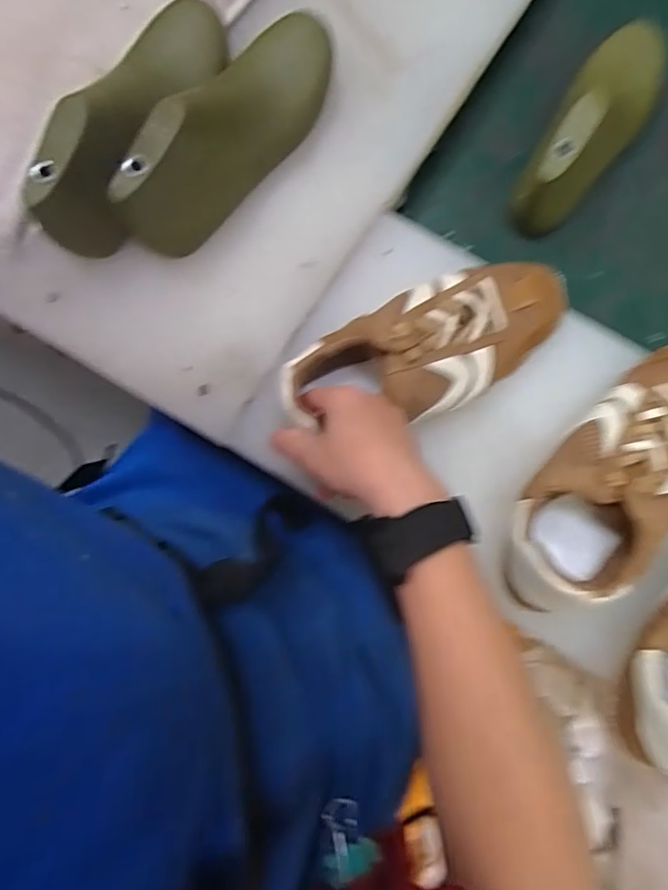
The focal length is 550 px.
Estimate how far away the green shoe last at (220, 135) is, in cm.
45.5
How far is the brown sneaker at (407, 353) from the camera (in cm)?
42.1
